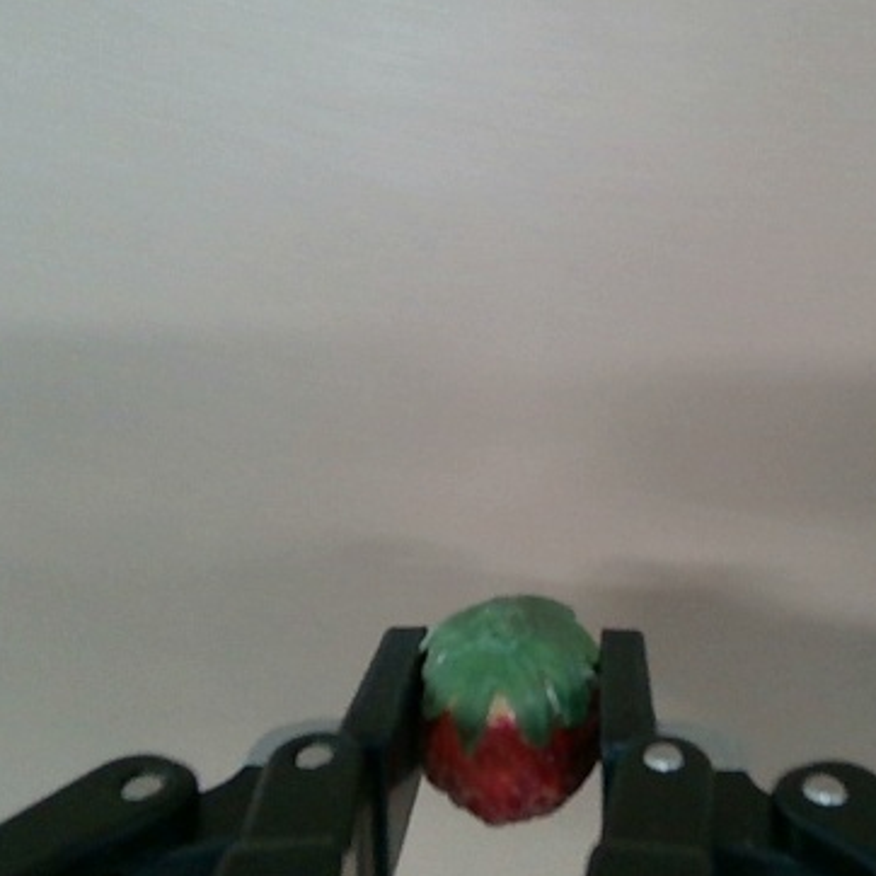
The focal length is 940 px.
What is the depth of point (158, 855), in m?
0.103
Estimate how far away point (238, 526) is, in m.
0.220
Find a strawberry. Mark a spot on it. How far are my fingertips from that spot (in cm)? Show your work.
Where the fingertips would meet: pixel (518, 686), depth: about 16.4 cm
Strawberry: pixel (511, 727), depth: about 13.2 cm
Ahead = object depth - fingertip depth = 13.2 - 16.4 = -3.2 cm
Right of the fingertips: about 0.1 cm
Down from the fingertips: about -0.6 cm
Straight-line distance = sqrt(ahead^2 + right^2 + down^2) = sqrt((-3.2)^2 + 0.1^2 + (-0.6)^2) = 3.3 cm
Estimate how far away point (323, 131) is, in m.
0.204
